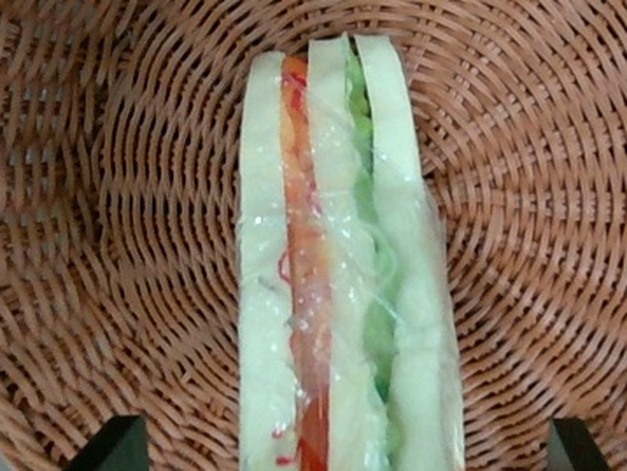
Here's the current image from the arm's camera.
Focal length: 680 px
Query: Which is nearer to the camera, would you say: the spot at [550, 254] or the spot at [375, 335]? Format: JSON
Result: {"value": "spot at [375, 335]"}
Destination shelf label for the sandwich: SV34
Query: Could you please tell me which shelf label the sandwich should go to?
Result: SV34
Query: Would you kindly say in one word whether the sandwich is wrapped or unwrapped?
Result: Wrapped
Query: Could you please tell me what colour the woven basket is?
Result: Reddish brown
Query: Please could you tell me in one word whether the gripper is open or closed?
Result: Open
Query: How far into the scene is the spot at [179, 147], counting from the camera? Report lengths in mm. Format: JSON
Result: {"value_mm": 250}
